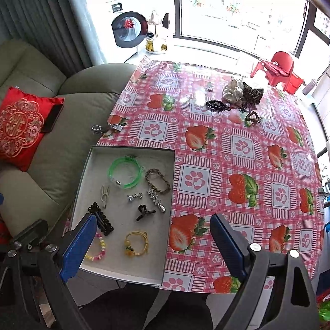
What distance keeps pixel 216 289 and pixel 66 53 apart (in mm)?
1301

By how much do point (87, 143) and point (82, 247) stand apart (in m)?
0.526

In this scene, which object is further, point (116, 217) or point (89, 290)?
point (89, 290)

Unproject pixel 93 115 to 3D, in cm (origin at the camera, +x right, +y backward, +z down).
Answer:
(-28.3, -56.0, -20.2)

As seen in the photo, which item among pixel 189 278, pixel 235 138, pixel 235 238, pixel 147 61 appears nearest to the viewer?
pixel 235 238

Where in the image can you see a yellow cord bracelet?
(137, 244)

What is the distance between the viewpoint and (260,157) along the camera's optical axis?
0.382 m

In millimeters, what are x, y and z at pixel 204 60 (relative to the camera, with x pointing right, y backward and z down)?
(523, -1640, -1337)

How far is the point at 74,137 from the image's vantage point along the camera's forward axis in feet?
1.725

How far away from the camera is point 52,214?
0.428 m

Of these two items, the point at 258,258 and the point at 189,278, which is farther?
the point at 189,278

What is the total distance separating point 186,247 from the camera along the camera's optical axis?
0.290 metres

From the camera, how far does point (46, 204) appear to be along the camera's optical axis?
0.420 metres

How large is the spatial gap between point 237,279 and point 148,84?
2.102 ft

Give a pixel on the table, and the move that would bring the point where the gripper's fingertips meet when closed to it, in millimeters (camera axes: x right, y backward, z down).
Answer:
[246,157], offset (227, -253, -65)

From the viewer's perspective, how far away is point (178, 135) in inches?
16.12

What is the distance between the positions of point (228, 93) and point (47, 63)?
1.065m

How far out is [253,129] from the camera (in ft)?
1.391

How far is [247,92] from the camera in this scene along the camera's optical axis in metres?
0.461
